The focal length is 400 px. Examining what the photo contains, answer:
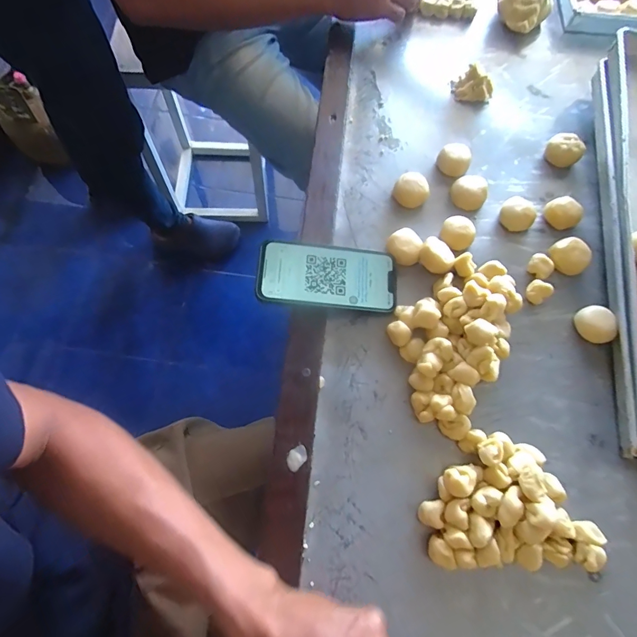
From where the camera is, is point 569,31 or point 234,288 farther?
point 234,288

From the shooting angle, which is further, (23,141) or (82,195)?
(82,195)

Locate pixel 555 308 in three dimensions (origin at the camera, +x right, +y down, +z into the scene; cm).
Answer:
(25.8, -1.1, 43.3)

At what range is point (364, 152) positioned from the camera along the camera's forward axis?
1.632 feet

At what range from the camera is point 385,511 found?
354 millimetres

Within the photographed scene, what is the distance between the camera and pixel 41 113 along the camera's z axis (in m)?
1.17

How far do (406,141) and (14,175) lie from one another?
3.980 feet

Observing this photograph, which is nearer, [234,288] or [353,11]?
[353,11]

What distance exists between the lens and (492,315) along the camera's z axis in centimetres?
38.9

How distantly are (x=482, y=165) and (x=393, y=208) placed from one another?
13.3 cm

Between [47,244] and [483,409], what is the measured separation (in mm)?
1282

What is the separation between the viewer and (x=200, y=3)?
1.689ft

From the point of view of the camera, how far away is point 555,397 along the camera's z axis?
40.2cm

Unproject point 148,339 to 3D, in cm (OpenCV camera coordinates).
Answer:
(-48.2, 5.9, 112.6)

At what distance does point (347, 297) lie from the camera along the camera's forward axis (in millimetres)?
410

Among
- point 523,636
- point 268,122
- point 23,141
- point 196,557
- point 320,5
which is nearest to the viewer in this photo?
point 196,557

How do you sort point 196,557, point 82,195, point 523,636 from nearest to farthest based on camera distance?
point 196,557
point 523,636
point 82,195

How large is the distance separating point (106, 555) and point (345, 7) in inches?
28.23

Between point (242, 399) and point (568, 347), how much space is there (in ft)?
2.55

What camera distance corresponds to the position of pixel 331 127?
50.1 centimetres

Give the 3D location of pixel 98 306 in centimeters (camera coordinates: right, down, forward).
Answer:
(-63.3, -3.6, 114.5)

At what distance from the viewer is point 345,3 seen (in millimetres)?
537

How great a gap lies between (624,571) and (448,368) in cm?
22.6
